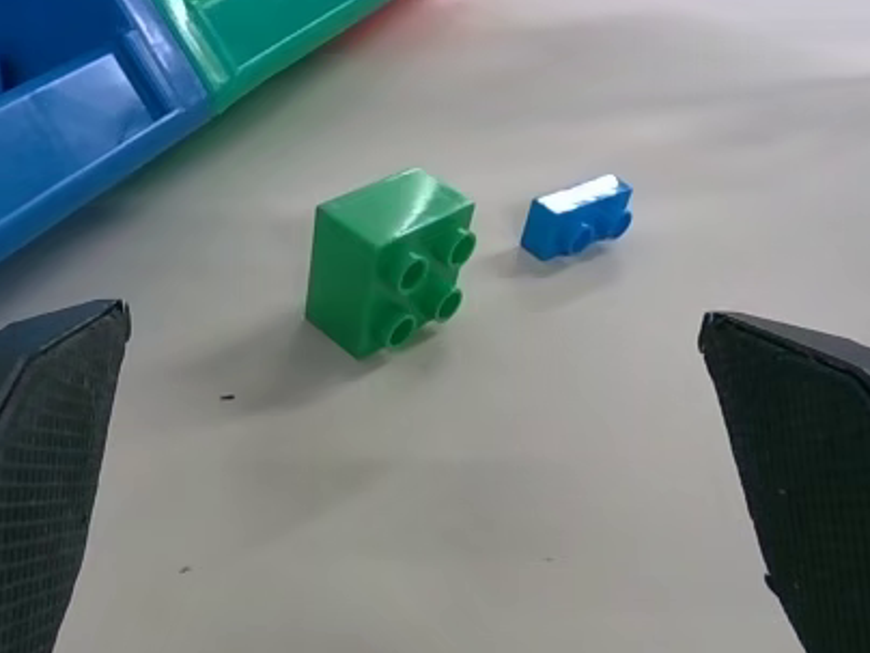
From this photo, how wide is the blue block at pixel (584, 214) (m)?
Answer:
0.017 metres
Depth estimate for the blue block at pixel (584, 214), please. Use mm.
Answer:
224 millimetres
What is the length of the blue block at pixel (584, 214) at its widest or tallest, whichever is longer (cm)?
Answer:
3.2 centimetres
